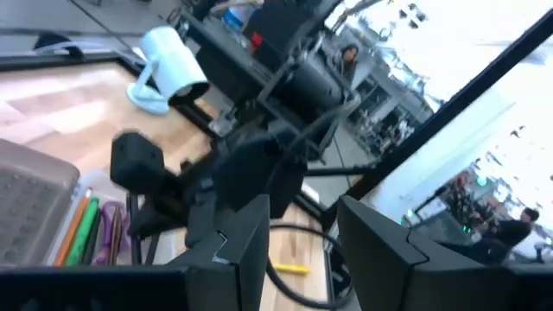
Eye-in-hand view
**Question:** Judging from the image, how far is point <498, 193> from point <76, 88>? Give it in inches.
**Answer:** I'd say 167.9in.

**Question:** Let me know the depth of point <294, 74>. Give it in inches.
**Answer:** The depth is 9.6in.

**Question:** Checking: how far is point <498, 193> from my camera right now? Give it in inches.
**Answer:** The camera is 134.3in from point <498, 193>.

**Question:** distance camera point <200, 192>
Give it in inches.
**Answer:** Close to 9.8in.

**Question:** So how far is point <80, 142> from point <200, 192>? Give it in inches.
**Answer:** 12.4in

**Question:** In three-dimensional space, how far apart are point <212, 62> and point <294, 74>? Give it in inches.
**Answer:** Close to 36.2in.

